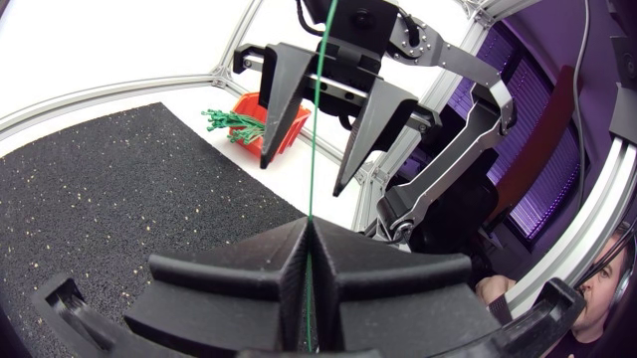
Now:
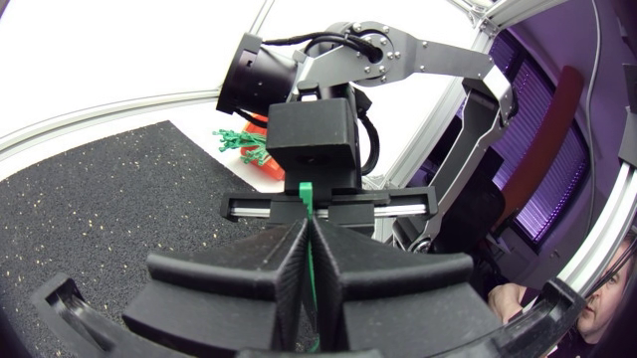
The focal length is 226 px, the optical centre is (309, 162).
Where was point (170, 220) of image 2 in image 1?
[155, 194]
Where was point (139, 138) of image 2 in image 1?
[131, 118]
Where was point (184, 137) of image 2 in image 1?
[175, 118]
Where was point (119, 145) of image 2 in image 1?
[112, 125]
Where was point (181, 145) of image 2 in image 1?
[171, 125]
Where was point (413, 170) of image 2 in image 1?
[403, 157]
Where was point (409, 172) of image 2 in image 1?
[399, 159]
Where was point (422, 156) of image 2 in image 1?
[413, 143]
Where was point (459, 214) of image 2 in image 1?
[451, 206]
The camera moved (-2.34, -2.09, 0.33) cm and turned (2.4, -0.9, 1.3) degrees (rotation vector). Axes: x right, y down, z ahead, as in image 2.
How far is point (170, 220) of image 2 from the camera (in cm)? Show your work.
Same point in image 1: (155, 194)
Lens distortion: too large to triangulate
Depth by eye ~ 29.7 cm
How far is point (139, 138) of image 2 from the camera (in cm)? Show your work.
Same point in image 1: (131, 118)
Lens distortion: too large to triangulate
Depth by eye ~ 39.6 cm
